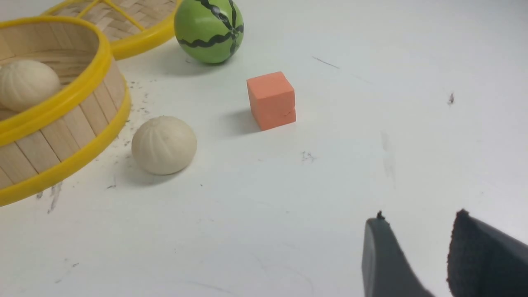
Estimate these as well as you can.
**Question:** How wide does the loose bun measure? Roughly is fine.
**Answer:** Something like 5 centimeters.

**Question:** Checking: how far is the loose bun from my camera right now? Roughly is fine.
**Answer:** 28 centimeters or so.

